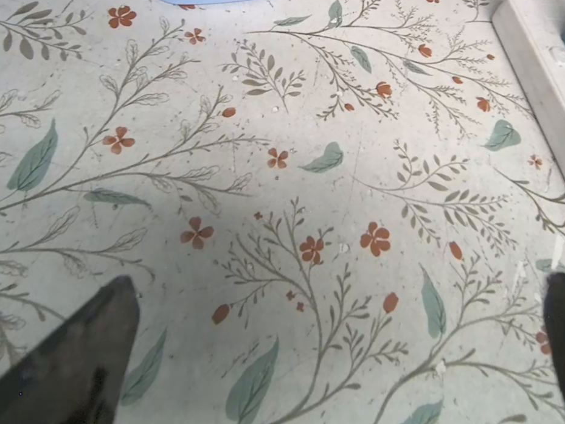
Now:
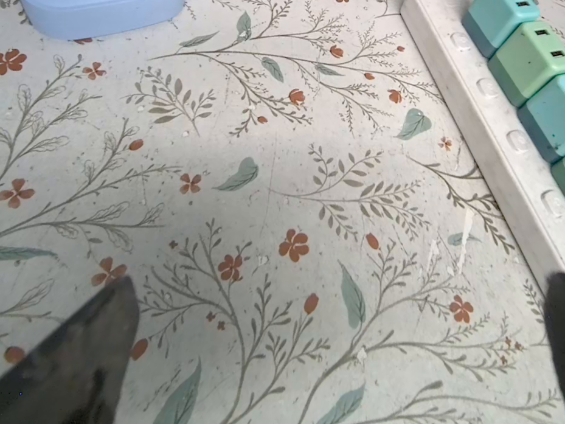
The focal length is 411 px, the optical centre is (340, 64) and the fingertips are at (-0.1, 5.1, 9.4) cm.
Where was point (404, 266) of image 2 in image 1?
[489, 283]
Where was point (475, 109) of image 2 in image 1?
out of view
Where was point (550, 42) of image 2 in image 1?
out of view
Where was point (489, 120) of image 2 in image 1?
out of view
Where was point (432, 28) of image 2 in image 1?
[530, 38]
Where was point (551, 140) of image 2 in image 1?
out of view
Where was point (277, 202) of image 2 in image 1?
[360, 192]
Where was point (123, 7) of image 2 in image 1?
out of view
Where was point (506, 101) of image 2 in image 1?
out of view
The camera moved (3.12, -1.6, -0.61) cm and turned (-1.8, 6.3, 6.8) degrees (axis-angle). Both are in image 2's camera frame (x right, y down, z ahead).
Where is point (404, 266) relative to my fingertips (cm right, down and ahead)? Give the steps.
Match in image 1: (489, 283)
Lens distortion: small
With the camera's turn undone = (489, 283) rotated by (1.8, -6.3, -6.8) degrees = (460, 244)
Shift in x = 460 − 404 = 56 px
Pixels from centre = 460 − 340 = 120 px
Depth = (focal length × move right − pixels from centre × move ahead) / shift = (411 × 3.12 − 120 × (-0.61)) / 56 = (1282.32 − (-73.2)) / 56 = 1355.52 / 56 = 24.2 cm
Right of the camera ≈ 3.8 cm
Down from the camera ≈ 11.1 cm
Offset = (right, down, depth) − fingertips = (3.8, 11.1, 24.2) − (-0.1, 5.1, 9.4) = (3.9, 6.0, 14.8) cm
Between the fingers? no
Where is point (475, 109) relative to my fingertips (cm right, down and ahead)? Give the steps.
Match in image 1: out of view, so can't triangulate
Estimated depth ≈ 29.6 cm
Right of the camera ≈ 9.7 cm
Down from the camera ≈ 3.0 cm
Offset = (right, down, depth) − fingertips = (9.7, 3.0, 29.6) − (-0.1, 5.1, 9.4) = (9.8, -2.1, 20.2) cm
Between the fingers? no
